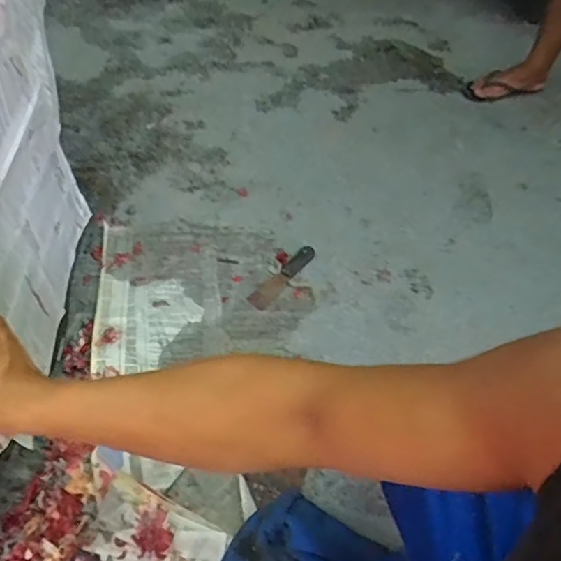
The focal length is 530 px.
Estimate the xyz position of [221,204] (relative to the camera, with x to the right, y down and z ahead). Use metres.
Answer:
(-0.146, -0.187, 1.323)

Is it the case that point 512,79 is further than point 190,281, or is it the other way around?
point 512,79

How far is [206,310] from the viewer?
3.651ft

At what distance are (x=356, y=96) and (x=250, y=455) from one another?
149.8cm

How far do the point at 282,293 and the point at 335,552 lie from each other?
1.735 ft

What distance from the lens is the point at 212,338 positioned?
107.7 cm

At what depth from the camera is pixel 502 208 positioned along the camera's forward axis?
4.474 ft

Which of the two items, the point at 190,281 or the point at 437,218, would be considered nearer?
the point at 190,281

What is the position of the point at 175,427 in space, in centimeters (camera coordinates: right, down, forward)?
(-7.8, 10.9, 39.6)

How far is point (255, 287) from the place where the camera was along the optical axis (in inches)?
45.28

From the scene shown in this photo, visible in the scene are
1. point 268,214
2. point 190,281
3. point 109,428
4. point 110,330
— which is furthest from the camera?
point 268,214

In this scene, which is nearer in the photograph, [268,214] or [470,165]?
[268,214]

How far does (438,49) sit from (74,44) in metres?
1.326

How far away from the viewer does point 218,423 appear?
39.6cm

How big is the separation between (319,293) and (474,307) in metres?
0.329

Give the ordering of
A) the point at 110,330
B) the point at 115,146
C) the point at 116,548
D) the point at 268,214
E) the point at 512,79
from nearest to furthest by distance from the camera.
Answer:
the point at 116,548 < the point at 110,330 < the point at 268,214 < the point at 115,146 < the point at 512,79

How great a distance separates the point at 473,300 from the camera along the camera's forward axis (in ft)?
3.745

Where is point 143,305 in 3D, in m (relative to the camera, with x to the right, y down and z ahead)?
(-0.280, 0.051, 1.091)

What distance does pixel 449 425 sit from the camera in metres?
0.308

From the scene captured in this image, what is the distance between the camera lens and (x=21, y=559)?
0.778 m

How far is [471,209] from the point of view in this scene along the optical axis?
1356 mm

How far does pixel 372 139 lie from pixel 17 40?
99.5cm

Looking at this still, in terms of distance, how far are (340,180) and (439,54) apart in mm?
946
